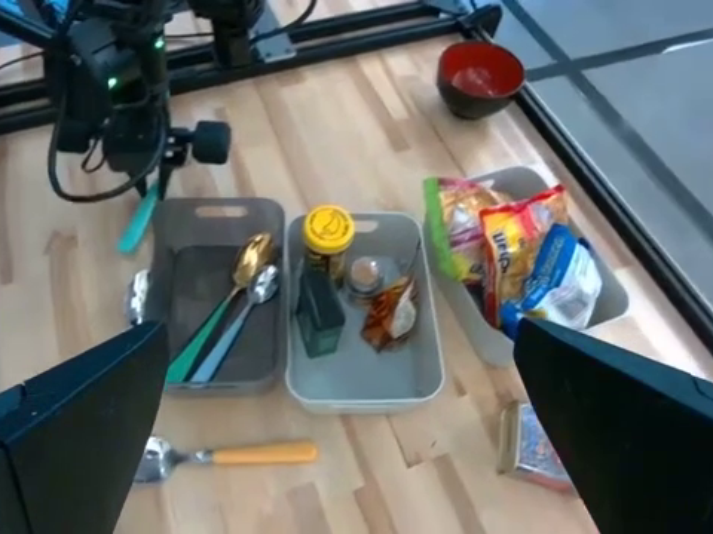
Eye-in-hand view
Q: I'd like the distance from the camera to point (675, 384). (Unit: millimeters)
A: 77 millimeters
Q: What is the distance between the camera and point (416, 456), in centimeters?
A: 47.1 centimeters
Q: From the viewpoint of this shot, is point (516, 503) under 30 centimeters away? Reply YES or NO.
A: NO
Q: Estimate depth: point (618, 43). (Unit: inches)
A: 86.6 inches
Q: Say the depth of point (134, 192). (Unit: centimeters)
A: 58.1 centimeters
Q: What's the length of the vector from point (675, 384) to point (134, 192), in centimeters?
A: 61.1 centimeters
